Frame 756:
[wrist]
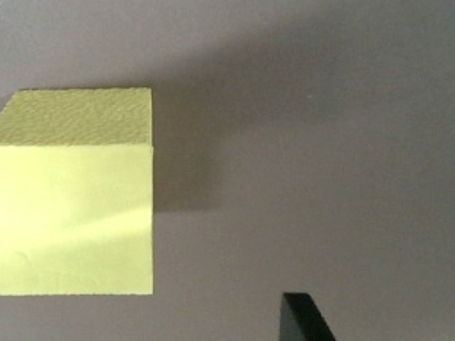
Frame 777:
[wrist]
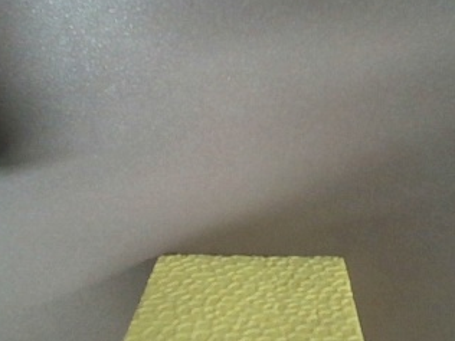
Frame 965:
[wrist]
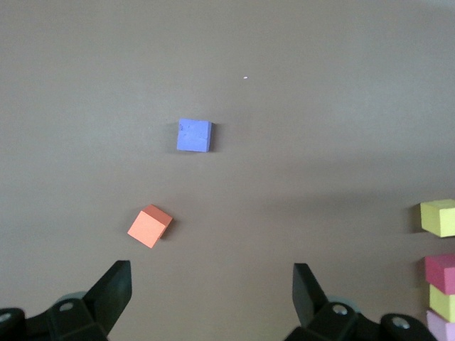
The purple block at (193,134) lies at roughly 54cm from the camera.
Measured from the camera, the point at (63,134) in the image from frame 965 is 61cm away.
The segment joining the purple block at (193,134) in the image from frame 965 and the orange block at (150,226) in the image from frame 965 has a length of 21cm.
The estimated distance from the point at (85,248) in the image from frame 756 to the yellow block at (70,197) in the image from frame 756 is 2cm.
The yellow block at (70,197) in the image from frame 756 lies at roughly 20cm from the camera.
